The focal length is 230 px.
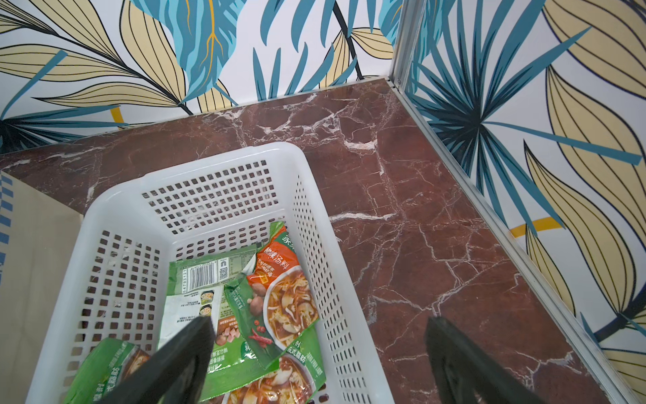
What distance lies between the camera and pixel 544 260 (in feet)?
1.134

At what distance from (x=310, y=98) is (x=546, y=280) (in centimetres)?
53.7

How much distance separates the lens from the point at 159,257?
1.070 ft

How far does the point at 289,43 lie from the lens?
1.631 ft

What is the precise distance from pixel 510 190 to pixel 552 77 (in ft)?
0.521

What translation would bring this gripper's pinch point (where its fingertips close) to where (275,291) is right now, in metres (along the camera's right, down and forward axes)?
(-0.053, 0.057, 0.187)

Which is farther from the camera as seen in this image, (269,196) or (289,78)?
(289,78)

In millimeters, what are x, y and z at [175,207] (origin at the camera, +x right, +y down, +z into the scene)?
(-202, 12, 323)

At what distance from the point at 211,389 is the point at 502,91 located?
533mm

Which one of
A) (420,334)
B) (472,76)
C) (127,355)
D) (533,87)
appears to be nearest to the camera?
(127,355)

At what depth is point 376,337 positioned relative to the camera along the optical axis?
27.9 centimetres

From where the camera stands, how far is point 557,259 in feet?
1.074

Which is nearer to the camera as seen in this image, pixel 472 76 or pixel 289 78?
pixel 472 76

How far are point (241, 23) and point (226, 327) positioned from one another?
1.650ft

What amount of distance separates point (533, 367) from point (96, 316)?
47.1 centimetres

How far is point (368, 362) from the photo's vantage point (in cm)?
17.6

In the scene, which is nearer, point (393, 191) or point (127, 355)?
point (127, 355)

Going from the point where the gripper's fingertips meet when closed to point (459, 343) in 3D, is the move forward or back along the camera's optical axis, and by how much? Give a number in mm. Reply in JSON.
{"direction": "back", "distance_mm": 20}

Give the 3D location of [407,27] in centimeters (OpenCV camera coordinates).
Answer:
(20.3, -35.7, 50.6)

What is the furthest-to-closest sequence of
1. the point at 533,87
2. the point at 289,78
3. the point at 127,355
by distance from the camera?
the point at 289,78 > the point at 533,87 > the point at 127,355

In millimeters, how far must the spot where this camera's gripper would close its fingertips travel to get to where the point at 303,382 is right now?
202

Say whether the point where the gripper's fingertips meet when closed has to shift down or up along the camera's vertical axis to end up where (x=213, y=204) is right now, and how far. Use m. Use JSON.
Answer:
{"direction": "up", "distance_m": 0.043}

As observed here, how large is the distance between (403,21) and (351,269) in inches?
20.21

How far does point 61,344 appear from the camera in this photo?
19.7 centimetres

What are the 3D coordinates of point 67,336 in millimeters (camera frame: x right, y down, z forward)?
(-224, 115, 203)

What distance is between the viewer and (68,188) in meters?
0.430

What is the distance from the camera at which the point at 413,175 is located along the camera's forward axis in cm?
40.4
